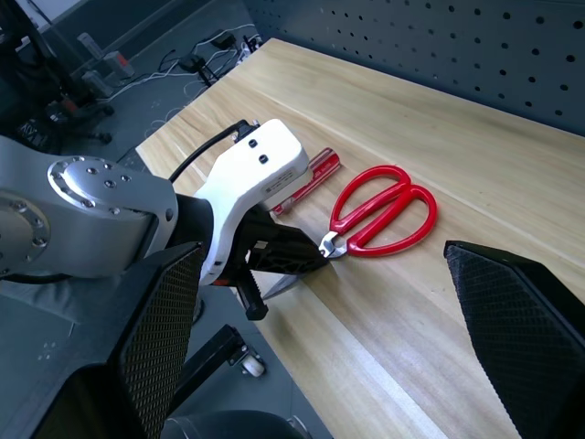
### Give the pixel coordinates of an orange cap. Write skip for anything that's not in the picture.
skip

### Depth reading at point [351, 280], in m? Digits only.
0.285

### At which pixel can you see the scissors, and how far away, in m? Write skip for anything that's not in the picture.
[384, 208], 0.311 m

